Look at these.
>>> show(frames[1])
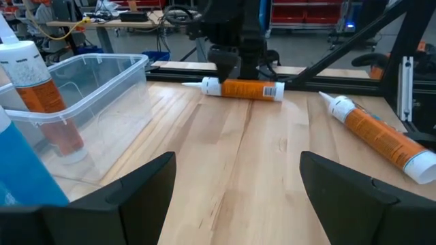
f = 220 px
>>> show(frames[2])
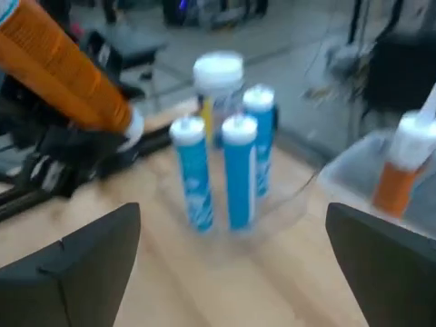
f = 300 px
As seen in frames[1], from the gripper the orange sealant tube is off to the right.
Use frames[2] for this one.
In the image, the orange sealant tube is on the left.
